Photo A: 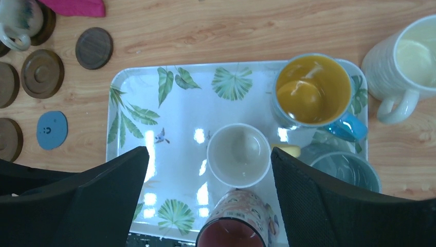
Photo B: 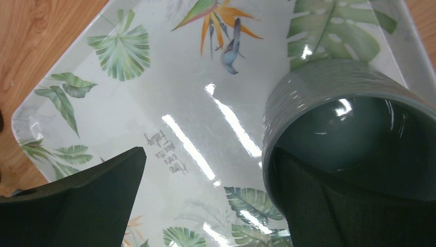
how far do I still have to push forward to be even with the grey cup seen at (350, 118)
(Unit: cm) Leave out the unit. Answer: 2.9
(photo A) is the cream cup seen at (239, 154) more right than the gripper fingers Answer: yes
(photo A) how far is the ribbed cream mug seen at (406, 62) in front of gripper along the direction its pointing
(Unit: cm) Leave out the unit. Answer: 19.6
